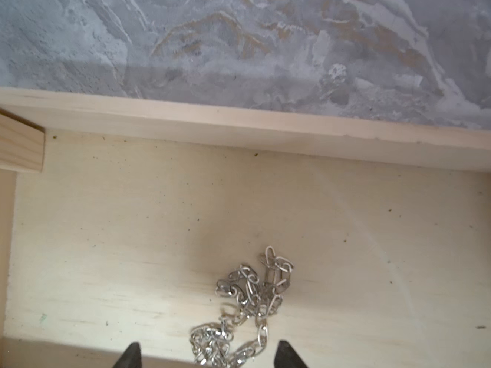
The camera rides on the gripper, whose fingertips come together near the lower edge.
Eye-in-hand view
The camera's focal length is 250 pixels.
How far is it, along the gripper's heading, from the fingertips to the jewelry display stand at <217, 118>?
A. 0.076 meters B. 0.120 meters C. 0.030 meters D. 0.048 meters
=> D. 0.048 meters
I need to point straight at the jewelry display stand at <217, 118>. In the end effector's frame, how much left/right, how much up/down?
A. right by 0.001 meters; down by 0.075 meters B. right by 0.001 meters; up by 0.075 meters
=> B. right by 0.001 meters; up by 0.075 meters
